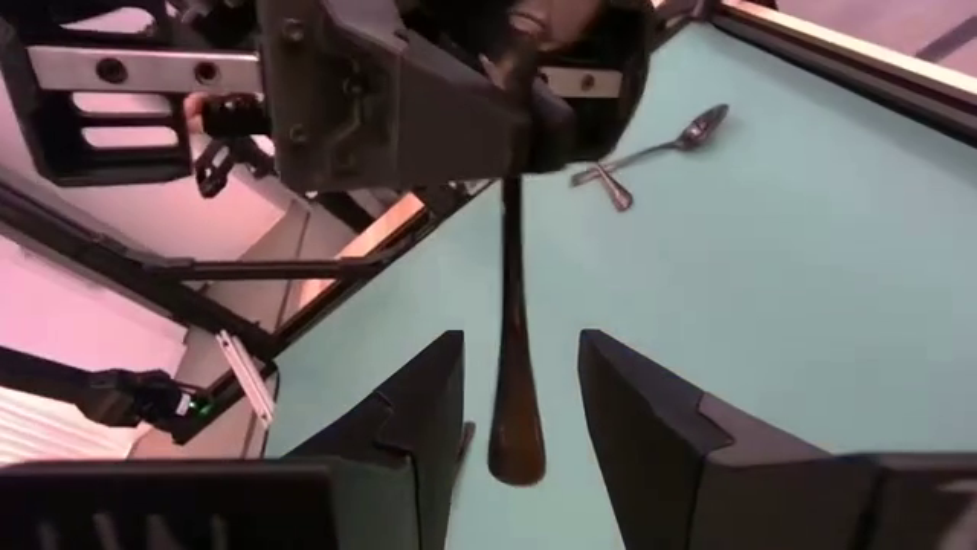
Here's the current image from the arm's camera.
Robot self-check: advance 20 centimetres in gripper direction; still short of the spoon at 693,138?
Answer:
yes
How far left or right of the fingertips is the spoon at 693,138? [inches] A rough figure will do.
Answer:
right: 7 inches
